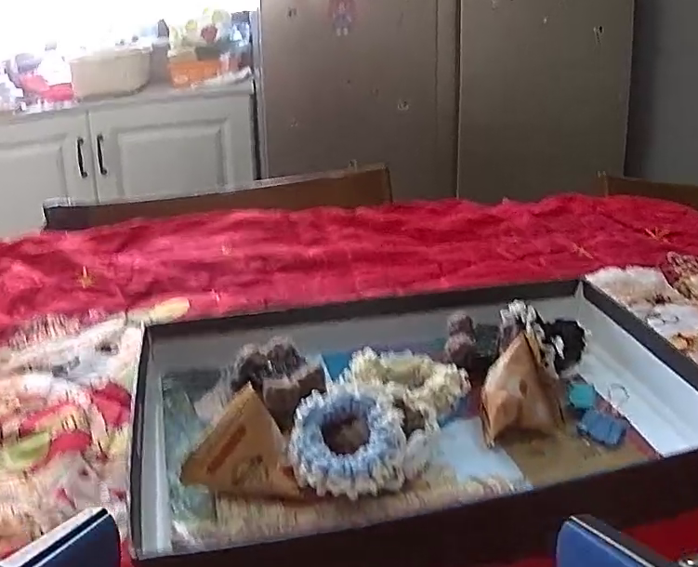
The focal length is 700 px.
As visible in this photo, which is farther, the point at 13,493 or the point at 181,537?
the point at 13,493

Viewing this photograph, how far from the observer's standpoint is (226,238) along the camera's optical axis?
0.688 m

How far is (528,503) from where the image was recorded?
0.280 meters

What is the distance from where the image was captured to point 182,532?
30.4cm

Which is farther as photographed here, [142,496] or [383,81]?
[383,81]

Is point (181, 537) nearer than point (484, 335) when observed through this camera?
Yes

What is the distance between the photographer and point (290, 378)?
0.383 meters

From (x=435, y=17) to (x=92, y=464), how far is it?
54.27 inches

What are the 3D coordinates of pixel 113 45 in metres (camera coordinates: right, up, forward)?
(-0.663, 0.690, 1.816)

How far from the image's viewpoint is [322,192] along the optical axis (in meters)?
0.895

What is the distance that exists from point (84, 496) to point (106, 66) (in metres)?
1.766

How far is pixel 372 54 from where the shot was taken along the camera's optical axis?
1503 mm

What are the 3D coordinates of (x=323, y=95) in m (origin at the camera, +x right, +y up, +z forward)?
(-0.056, 0.425, 1.521)

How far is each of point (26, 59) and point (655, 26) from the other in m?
1.845

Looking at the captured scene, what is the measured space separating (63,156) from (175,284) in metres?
1.419

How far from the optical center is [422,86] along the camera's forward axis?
154.7 centimetres

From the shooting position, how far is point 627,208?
30.81 inches
